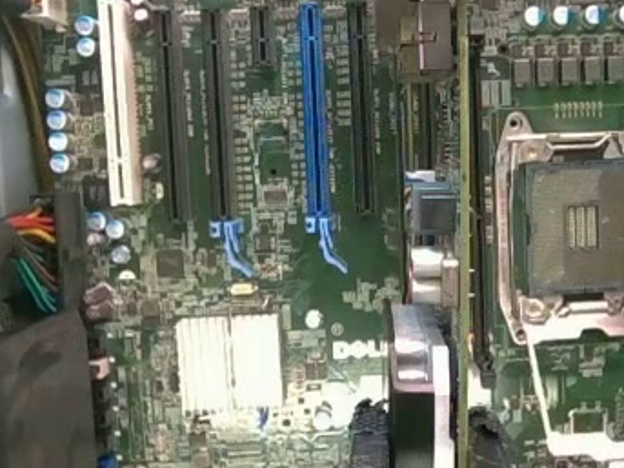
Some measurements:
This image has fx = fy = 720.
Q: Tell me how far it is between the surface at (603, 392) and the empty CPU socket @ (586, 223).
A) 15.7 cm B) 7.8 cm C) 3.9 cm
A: B)
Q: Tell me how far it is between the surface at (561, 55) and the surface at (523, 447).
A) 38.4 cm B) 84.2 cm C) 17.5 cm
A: C)
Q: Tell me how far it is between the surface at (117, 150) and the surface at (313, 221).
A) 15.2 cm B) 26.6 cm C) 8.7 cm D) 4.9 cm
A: C)
